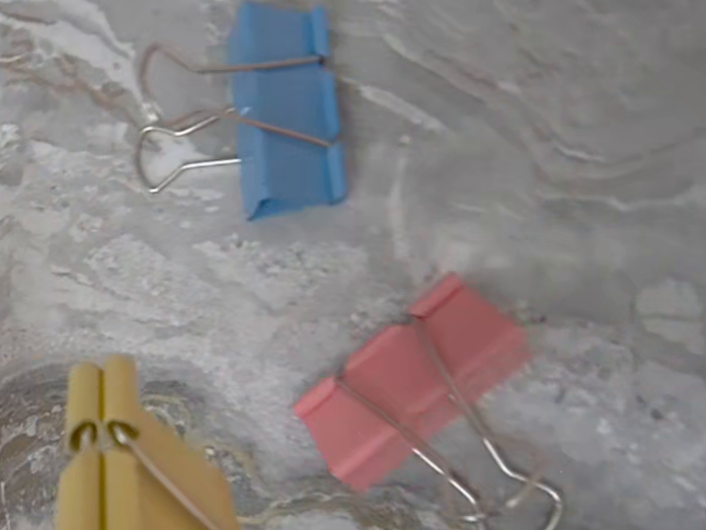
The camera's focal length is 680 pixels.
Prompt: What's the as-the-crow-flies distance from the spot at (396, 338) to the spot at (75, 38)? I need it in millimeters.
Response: roughly 136 mm

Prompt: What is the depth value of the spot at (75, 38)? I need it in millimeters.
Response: roughly 219 mm

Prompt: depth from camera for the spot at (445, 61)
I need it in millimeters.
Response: roughly 209 mm

